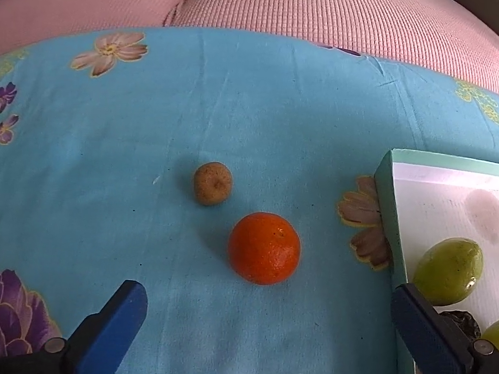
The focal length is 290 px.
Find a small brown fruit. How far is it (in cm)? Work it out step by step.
Pixel: (212, 180)
Opposite edges: (212, 162), (212, 204)
Span in pixels = 204 − 162 = 42 px
Physical span ≈ 2.6 cm
Distance from the camera = focal length × physical span / span in pixels = 290 × 2.6 / 42 = 18.0 cm
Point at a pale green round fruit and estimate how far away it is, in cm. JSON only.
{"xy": [448, 270], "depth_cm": 13.7}
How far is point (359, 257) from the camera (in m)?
0.18
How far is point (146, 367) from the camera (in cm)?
12.7
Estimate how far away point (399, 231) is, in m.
0.15
